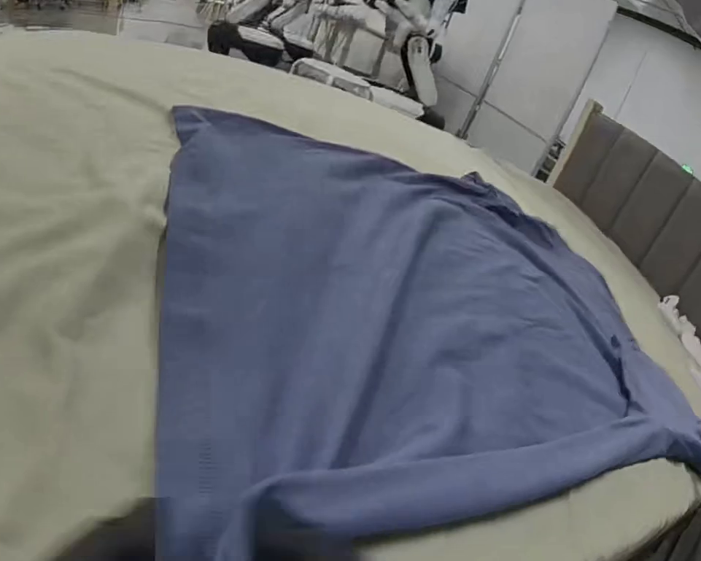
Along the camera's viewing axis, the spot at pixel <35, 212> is 8 in out.
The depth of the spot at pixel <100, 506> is 4 in.
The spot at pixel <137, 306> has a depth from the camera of 7 in.
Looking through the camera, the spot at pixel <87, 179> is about 10 in away.
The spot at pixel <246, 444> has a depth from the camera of 6 in.
